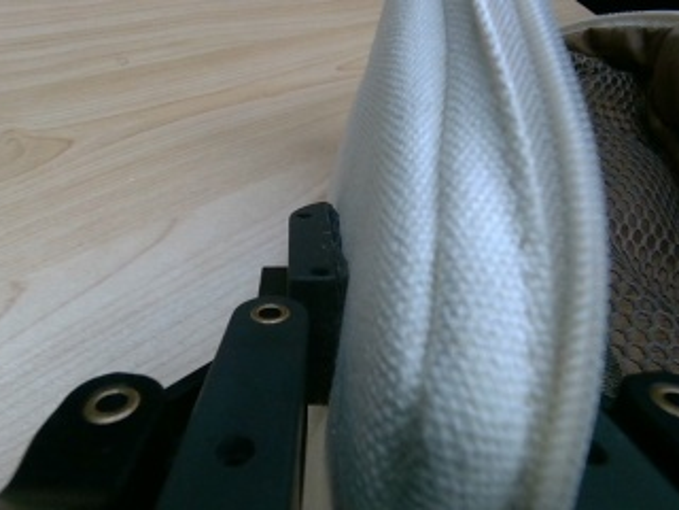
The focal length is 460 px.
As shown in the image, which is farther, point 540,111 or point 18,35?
point 18,35

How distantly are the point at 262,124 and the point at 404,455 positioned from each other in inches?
8.66

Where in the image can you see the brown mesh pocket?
(656, 264)

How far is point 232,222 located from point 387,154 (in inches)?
5.53

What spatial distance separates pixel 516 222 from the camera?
68 mm

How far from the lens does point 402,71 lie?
88 mm

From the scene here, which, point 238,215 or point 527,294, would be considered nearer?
point 527,294

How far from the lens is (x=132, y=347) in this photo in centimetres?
16.5

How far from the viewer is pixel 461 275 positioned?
6.7cm

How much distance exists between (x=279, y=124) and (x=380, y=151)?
0.613 ft

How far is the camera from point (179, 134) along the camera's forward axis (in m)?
0.230

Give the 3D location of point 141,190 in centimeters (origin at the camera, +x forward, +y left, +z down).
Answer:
(20.4, 9.0, -2.9)

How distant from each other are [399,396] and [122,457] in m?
0.037

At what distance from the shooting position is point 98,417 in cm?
5.8

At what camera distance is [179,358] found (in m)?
0.168

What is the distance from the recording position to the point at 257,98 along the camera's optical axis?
0.868ft

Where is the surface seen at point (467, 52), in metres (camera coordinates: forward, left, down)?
(0.082, -0.022, -0.035)
